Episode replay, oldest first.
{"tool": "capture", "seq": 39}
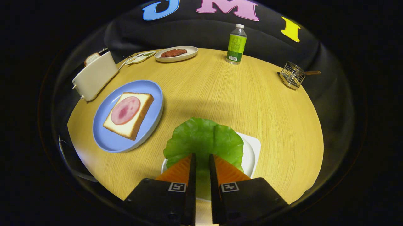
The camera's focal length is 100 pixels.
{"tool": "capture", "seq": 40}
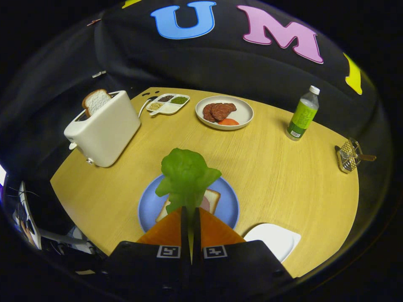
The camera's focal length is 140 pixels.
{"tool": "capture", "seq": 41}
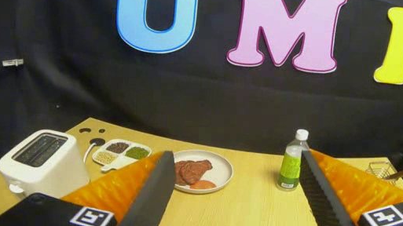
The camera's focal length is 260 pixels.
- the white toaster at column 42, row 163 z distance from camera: 440 millimeters
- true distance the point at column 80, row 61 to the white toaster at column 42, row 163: 602 millimeters
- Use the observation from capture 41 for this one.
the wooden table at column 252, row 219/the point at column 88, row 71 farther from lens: the point at column 88, row 71
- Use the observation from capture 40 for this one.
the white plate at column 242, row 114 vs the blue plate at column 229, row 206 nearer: the blue plate
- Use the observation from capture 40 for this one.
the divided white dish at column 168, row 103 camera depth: 496 millimeters
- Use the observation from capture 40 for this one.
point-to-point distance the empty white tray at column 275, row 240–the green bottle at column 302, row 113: 364 millimeters
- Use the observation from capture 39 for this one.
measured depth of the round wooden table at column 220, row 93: 240 millimeters
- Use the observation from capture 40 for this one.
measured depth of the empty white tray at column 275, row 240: 188 millimeters
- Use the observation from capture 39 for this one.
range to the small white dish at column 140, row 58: 378 millimeters
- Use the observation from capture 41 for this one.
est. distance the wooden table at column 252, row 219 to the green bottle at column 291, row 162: 185 millimeters
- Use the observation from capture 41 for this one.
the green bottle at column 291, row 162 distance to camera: 587 millimeters
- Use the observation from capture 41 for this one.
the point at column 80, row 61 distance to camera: 913 millimeters
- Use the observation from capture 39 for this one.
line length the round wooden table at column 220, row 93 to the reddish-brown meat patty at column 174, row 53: 337 millimeters
